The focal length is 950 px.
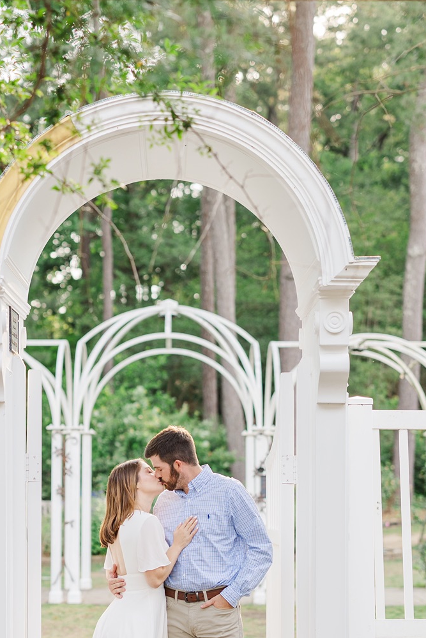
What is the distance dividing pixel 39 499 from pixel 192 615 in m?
1.02

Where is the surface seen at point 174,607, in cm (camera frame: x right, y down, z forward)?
(-17, 129, 418)

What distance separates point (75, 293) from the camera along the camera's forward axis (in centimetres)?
2555

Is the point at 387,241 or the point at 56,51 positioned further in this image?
the point at 387,241

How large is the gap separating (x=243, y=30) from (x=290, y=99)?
10266mm

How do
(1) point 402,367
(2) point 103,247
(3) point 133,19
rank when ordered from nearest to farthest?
(3) point 133,19
(1) point 402,367
(2) point 103,247

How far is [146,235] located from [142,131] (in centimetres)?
2024

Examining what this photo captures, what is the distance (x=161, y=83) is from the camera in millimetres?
3227

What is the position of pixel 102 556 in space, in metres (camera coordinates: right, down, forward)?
(-1.96, 4.22, 16.70)

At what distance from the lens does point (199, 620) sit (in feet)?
13.5

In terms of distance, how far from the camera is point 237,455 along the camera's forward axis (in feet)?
69.5

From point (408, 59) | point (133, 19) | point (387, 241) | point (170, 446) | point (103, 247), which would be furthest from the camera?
point (387, 241)

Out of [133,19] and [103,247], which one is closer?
[133,19]

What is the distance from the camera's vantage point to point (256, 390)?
1137cm

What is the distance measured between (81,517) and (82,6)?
10.3m

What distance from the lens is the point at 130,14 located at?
9.27 ft

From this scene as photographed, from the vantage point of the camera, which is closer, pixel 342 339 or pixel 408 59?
pixel 342 339

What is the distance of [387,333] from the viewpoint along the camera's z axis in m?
24.9

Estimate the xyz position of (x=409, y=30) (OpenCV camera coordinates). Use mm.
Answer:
(3632, -5343, 18232)

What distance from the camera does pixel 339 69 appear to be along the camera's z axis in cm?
2287

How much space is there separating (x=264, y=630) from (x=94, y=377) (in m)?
3.70

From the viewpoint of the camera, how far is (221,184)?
186 inches

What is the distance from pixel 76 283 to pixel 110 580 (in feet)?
73.5
